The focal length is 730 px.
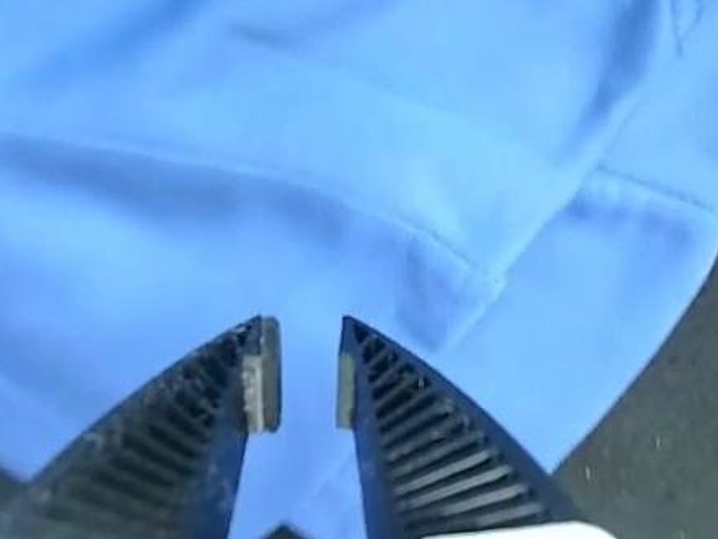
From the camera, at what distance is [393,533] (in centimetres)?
8.7

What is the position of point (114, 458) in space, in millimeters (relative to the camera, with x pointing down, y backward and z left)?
(24, -93, 31)

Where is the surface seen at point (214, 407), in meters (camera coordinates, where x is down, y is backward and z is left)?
(0.020, -0.105, 0.021)

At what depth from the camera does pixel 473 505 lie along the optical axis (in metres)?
0.090

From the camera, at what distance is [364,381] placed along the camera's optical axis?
11.0cm

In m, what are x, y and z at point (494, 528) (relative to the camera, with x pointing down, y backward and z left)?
(0.029, -0.087, -0.015)

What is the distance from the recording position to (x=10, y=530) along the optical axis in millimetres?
81

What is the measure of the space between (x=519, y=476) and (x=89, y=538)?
0.051m

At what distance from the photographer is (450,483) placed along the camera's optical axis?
0.306 ft

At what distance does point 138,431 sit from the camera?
3.86 inches

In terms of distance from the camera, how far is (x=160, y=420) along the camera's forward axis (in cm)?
10.0

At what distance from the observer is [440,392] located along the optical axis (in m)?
0.108

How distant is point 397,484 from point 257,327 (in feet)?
0.137

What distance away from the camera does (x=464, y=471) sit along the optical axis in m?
0.095

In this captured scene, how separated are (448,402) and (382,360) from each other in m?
0.013
